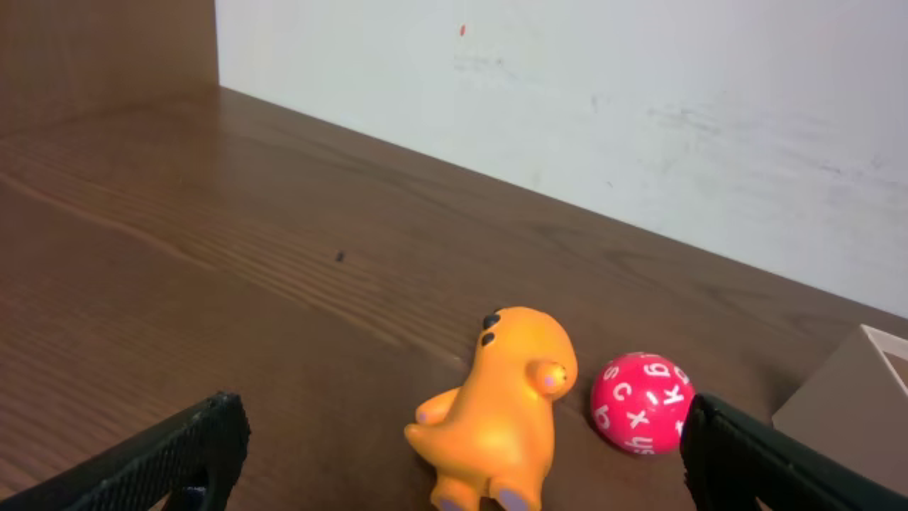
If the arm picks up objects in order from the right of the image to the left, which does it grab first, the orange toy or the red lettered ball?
the red lettered ball
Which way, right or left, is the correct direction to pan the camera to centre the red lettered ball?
right
